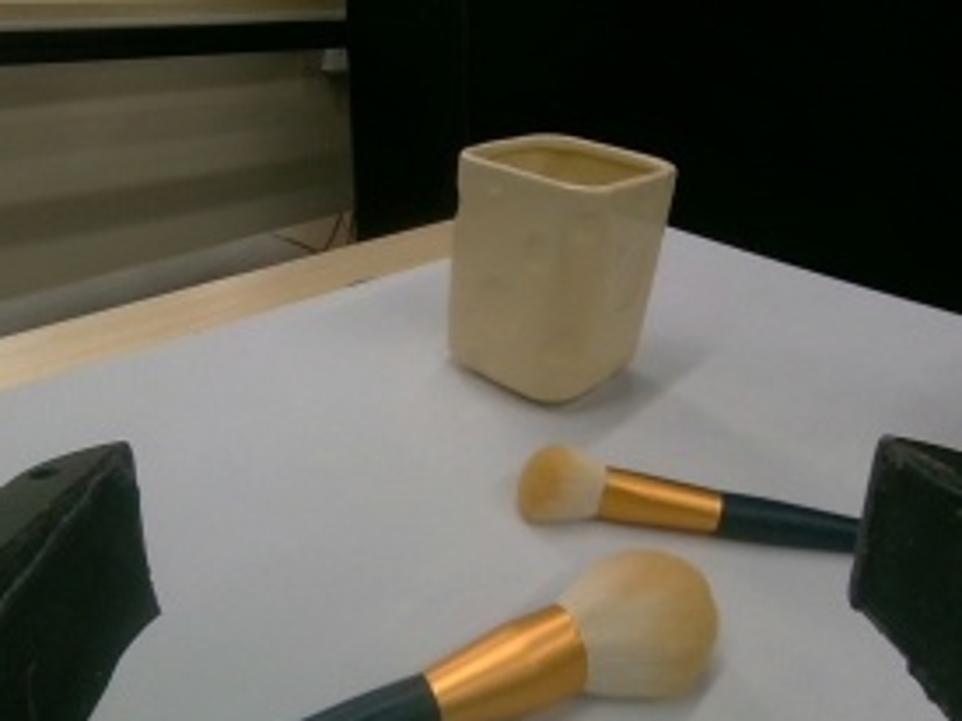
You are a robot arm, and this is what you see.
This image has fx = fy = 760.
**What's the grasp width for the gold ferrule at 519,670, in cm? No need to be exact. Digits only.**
2

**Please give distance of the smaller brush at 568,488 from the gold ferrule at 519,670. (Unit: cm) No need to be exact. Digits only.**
9

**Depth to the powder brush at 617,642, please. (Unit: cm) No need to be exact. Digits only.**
22

